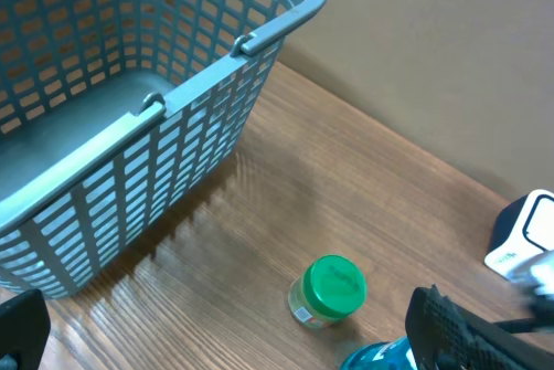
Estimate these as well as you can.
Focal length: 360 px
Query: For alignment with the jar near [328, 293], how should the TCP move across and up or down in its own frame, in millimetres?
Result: right 107 millimetres / down 205 millimetres
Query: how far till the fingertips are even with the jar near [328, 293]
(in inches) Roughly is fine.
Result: about 9 inches
